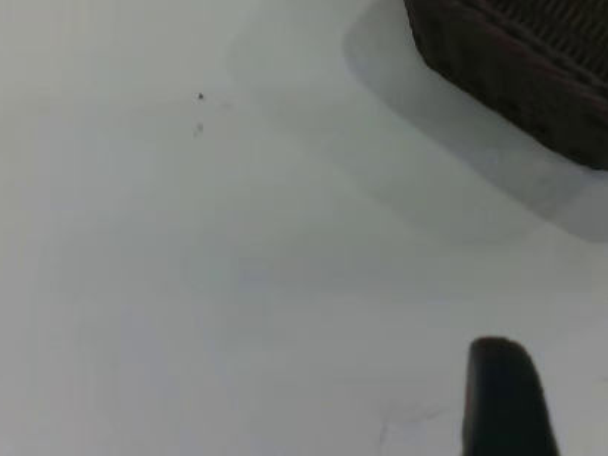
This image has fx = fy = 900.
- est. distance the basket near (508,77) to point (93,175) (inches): 8.9
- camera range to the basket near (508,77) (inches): 17.0
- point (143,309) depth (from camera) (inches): 18.1
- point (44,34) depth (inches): 21.1
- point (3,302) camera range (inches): 18.3
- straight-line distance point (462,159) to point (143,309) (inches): 7.3
